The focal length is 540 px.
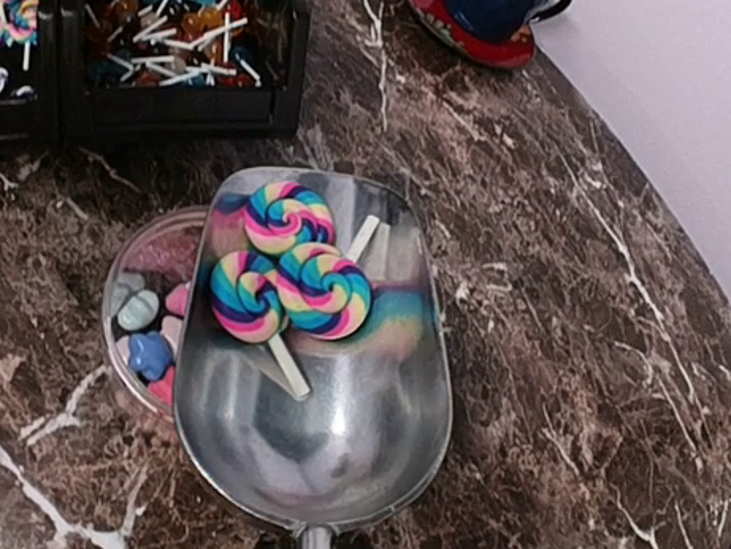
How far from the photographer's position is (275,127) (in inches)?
10.79

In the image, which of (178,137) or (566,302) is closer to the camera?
(178,137)

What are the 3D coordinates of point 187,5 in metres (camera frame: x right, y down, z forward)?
(-0.106, -0.167, 0.294)

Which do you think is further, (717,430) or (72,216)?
(717,430)

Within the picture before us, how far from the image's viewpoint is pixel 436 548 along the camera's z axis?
0.958 feet

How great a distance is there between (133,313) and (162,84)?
0.112 metres

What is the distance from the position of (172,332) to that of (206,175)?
0.358 ft

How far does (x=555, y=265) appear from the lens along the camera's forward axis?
42.2 centimetres

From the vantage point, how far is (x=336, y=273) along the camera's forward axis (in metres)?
0.140

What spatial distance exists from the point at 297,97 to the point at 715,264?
1.793ft

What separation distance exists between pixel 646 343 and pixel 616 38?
1.043 feet

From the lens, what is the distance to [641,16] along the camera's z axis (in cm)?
47.4

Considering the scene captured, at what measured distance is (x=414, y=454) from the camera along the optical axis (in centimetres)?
11.1

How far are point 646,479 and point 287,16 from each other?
1.393 ft

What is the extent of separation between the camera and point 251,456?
0.108 meters

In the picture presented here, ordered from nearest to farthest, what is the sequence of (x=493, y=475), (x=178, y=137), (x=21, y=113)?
(x=21, y=113)
(x=178, y=137)
(x=493, y=475)

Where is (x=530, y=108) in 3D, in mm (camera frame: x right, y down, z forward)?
(160, -158, 491)

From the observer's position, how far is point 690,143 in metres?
0.514

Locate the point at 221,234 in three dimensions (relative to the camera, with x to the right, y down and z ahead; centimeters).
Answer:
(-3.7, -1.1, 13.7)

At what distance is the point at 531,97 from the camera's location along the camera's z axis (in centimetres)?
50.0

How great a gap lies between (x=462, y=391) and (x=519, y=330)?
71mm

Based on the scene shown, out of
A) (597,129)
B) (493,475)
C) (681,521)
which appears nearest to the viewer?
(493,475)

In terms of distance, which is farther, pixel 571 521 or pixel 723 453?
pixel 723 453
